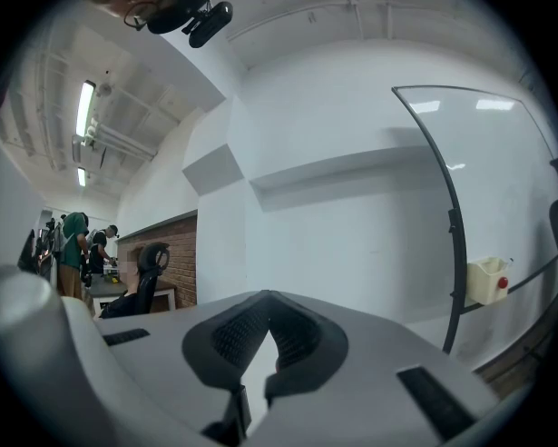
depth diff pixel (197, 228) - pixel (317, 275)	13 centimeters
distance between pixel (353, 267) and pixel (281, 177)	59 centimeters
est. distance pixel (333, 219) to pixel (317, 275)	30 centimeters
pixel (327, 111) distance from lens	62 centimeters
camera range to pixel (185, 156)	75 centimeters
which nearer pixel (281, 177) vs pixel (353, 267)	pixel (353, 267)
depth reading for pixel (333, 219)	68 centimeters
